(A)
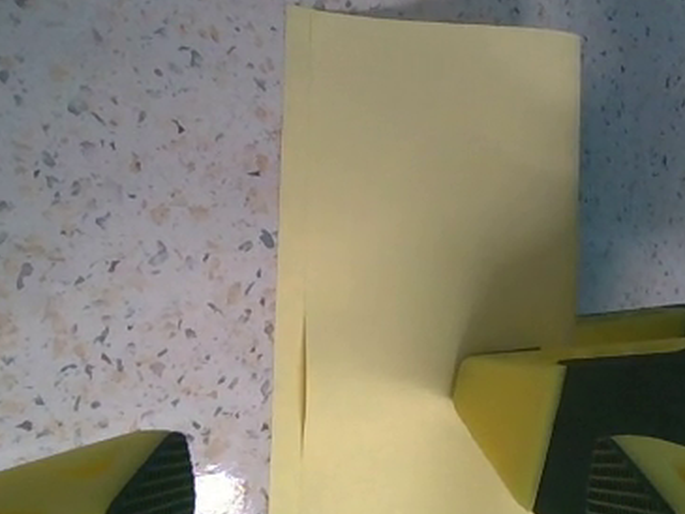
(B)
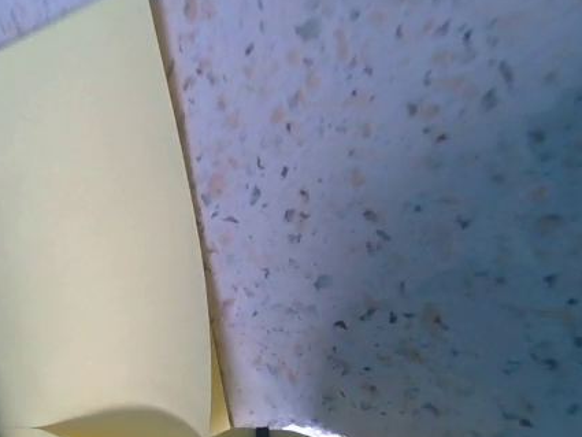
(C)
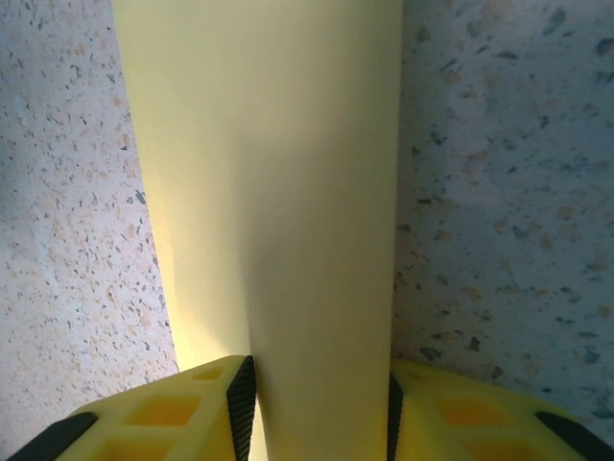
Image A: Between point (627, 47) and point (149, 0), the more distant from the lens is point (627, 47).
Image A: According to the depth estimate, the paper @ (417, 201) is 20 centimetres from the camera.
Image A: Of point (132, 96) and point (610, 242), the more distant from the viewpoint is point (610, 242).
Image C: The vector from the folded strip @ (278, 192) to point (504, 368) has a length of 6 centimetres.
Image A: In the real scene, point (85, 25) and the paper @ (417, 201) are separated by 9 centimetres, point to point.
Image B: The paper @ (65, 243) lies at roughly 13 centimetres from the camera.
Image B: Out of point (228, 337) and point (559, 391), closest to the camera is point (559, 391).
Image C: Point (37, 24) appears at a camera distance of 12 centimetres.
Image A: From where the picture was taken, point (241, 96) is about 17 centimetres away.
